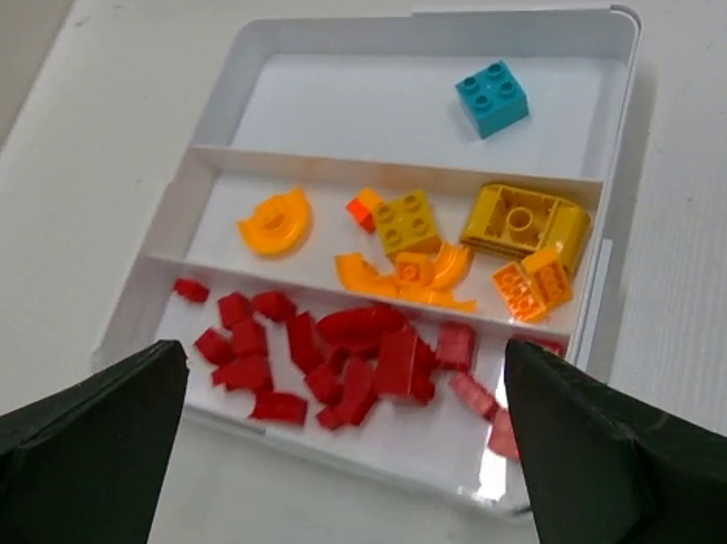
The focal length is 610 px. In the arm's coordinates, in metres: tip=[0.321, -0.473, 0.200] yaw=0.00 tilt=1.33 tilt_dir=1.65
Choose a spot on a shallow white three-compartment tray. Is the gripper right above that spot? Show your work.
Shallow white three-compartment tray: at (334, 107)
Going straight down, the gripper lands at: (473, 457)
Error right in the picture ≈ -0.075 m
Error up in the picture ≈ 0.235 m
Picture right, in the arm's axes = (cos(yaw), sin(yaw)) = (cos(0.00), sin(0.00)) = (1.000, 0.000)
Picture up, in the arm's axes = (-sin(yaw), cos(yaw)) = (0.000, 1.000)
Move = error right * picture right + error up * picture up = -0.075 * (1.000, 0.000) + 0.235 * (0.000, 1.000) = (-0.075, 0.235) m
New position = tip + move = (0.321, -0.473) + (-0.075, 0.235) = (0.246, -0.238) m
Distance to move = sqrt((-0.075)^2 + 0.235^2) = 0.247 m
Lined up (within 0.02 m)? 0.247 >= 0.02, so no
